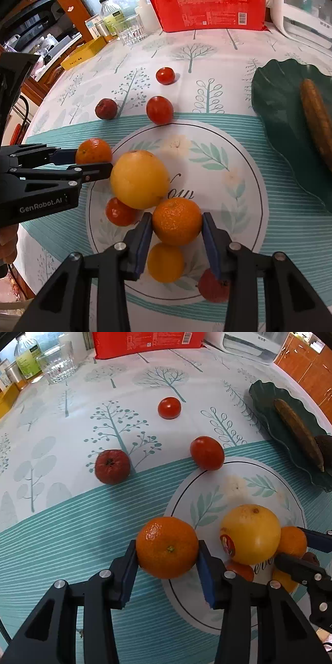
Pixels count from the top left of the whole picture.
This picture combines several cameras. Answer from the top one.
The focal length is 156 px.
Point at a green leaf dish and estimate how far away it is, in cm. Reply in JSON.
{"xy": [278, 102], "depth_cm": 14.2}
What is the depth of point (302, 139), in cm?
12.7
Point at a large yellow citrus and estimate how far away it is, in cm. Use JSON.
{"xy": [139, 178], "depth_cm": 11.8}
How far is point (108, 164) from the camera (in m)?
0.152
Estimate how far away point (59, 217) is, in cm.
17.8
